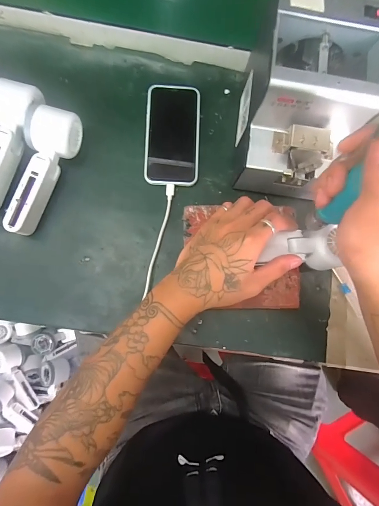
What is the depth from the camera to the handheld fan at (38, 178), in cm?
37.7
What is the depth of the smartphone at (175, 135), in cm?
42.3
